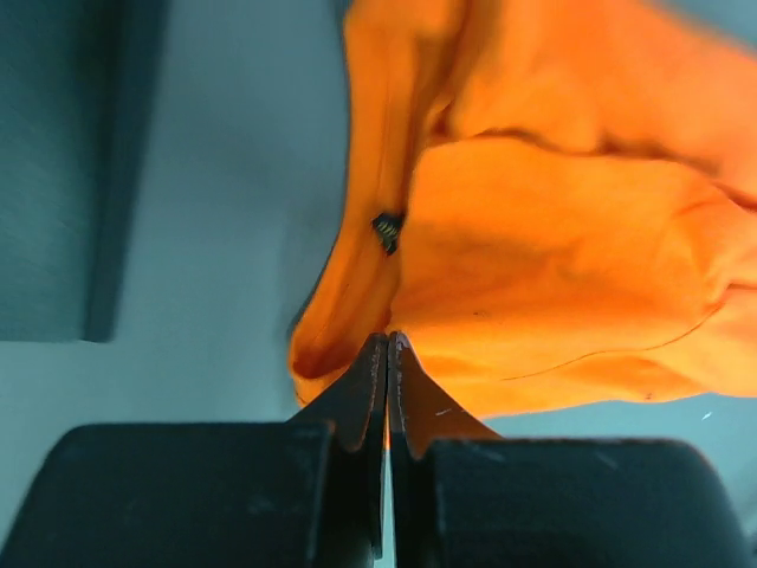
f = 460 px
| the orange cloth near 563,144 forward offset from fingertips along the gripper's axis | 7.4 cm |
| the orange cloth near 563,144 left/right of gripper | right |
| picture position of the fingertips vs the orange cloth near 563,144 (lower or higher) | lower |
